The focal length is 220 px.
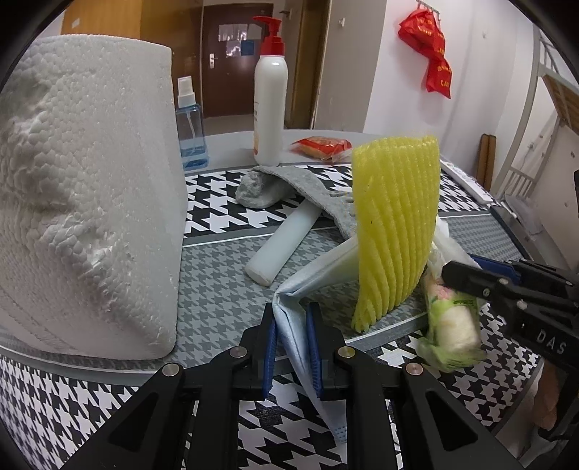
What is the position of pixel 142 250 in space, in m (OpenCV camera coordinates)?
(-0.071, 0.000, 0.090)

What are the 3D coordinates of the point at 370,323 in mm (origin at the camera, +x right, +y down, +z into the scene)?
(50, 46, 130)

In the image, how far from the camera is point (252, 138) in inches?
13.82

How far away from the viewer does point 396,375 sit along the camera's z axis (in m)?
0.065

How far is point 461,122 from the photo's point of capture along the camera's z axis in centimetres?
116.2

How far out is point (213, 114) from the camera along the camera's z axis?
2.960 meters

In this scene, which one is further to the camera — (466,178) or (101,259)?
(466,178)

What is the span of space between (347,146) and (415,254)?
0.835ft

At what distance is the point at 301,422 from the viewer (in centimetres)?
9.6

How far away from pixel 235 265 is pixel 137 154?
0.108 metres

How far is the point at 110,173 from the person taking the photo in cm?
5.9

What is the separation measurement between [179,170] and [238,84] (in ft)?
11.976

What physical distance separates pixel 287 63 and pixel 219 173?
306.3cm

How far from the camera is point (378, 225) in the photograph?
0.264 ft

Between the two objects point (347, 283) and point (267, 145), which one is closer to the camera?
point (347, 283)

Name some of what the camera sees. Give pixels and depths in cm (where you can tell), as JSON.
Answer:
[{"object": "yellow foam net sleeve", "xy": [394, 231]}, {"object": "white foam tube", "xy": [286, 242], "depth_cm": 17.4}, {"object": "light blue face mask", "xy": [293, 325], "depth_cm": 9.9}, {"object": "big paper towel roll", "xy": [83, 188]}, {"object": "grey sock", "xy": [290, 188]}, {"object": "green wrapped pack", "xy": [452, 325], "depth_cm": 10.6}]

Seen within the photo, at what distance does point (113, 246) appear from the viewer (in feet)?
0.203
